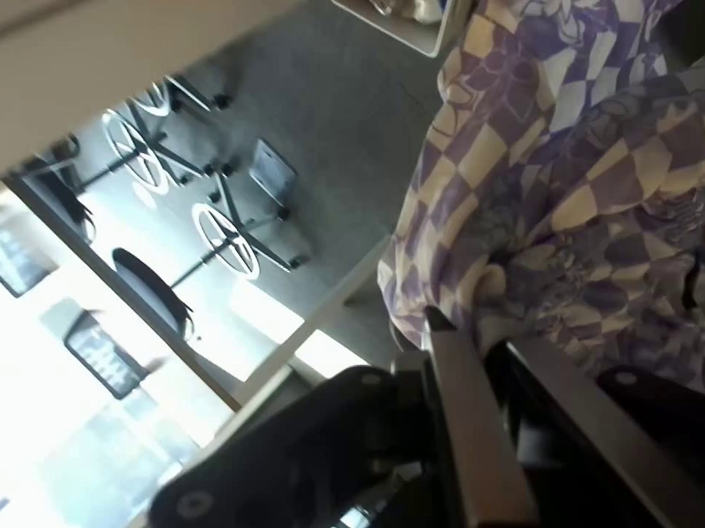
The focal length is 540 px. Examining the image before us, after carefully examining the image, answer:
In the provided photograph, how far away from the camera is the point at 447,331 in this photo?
0.145m

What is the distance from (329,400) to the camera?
11.1 centimetres

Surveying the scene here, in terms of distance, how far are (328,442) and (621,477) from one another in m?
0.050

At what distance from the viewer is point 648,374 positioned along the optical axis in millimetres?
121

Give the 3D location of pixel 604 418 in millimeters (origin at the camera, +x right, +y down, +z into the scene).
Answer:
(46, 28, 97)

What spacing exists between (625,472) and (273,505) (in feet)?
0.180

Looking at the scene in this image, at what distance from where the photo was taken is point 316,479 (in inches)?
3.95

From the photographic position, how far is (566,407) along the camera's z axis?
10.1 centimetres

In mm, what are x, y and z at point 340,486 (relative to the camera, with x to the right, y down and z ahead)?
(-3, 48, 115)

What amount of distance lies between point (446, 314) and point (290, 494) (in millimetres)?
74

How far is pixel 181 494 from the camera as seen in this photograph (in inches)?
3.32

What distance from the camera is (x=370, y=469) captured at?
121 mm

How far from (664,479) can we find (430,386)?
0.155 ft

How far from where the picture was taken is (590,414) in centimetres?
9.8

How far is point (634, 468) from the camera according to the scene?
0.270ft

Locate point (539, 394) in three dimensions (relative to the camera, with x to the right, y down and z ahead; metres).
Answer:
(0.040, 0.028, 0.114)
